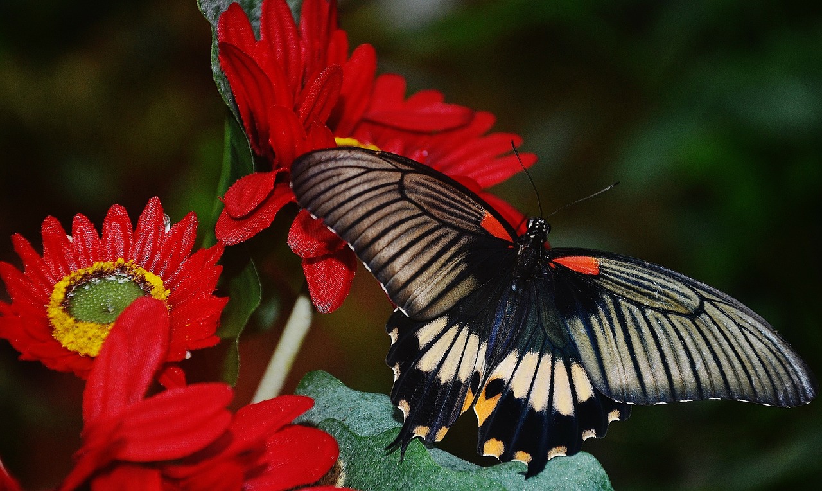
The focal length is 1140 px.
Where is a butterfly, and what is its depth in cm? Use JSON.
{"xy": [529, 316], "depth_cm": 28.7}
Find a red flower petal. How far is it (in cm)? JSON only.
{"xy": [131, 367], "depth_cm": 20.6}
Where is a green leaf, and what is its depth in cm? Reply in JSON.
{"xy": [419, 461], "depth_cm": 22.6}
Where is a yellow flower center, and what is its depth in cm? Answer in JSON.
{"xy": [97, 302], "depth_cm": 25.0}
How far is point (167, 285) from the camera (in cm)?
24.7
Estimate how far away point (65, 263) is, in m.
0.247
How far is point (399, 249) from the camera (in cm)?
26.0
